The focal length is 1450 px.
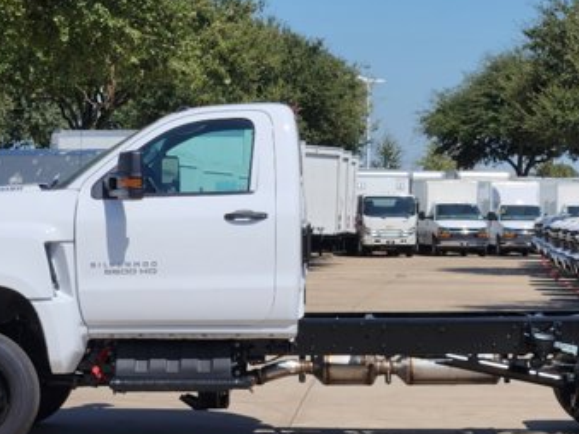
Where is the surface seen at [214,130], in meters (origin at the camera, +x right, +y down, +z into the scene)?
(-0.48, -0.55, 9.35)

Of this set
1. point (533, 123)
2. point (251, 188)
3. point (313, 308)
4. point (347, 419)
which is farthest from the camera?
point (533, 123)

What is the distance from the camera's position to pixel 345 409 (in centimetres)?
1187

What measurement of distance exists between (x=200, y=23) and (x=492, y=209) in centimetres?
1477

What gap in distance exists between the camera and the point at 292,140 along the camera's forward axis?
366 inches

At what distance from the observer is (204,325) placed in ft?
30.1

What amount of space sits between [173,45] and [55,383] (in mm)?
17813

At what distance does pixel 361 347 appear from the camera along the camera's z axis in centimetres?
935

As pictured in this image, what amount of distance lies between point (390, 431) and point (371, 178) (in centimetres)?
4018

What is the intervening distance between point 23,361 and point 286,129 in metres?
2.22

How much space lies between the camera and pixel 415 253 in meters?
49.0

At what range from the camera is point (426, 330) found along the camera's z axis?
9.37 meters

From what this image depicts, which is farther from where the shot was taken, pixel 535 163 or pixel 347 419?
pixel 535 163

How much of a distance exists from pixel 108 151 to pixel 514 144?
6565cm

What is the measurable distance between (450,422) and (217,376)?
8.43 ft

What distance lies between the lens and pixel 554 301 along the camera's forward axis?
24.9 m

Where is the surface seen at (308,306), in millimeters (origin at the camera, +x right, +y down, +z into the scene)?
(290, 1385, 22437)

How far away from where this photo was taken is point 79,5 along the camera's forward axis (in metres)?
23.2

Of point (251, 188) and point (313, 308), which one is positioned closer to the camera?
point (251, 188)

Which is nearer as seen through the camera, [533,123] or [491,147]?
[533,123]

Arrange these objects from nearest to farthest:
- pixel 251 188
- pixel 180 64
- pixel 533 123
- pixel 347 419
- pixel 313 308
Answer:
pixel 251 188, pixel 347 419, pixel 313 308, pixel 180 64, pixel 533 123

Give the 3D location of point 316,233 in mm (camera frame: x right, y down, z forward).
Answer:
(724, 430, 38493)

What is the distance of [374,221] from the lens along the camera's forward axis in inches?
1793
